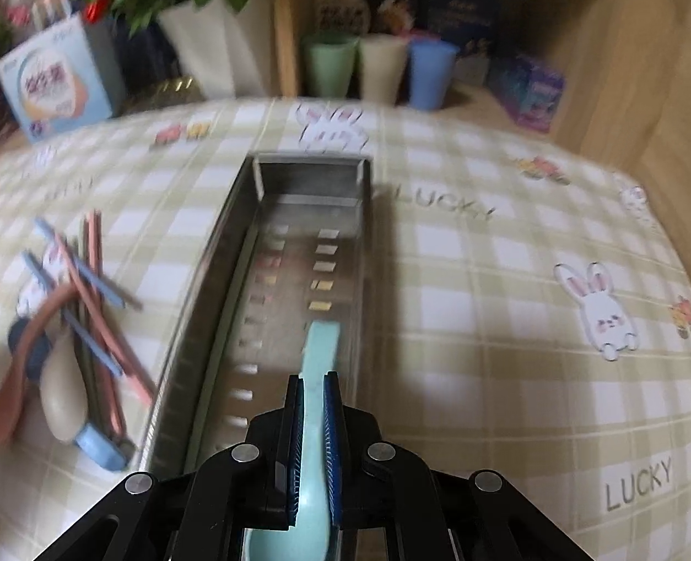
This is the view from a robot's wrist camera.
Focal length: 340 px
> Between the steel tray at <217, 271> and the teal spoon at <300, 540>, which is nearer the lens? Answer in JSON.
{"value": "teal spoon"}
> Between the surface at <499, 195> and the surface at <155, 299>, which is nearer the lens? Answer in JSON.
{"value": "surface at <155, 299>"}
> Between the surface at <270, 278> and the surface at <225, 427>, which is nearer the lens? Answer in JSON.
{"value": "surface at <225, 427>"}
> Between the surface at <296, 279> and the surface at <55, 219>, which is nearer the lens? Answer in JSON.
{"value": "surface at <296, 279>"}
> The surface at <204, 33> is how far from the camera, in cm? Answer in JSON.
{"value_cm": 31.0}
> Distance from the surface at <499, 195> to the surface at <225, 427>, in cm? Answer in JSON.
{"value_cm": 30.2}
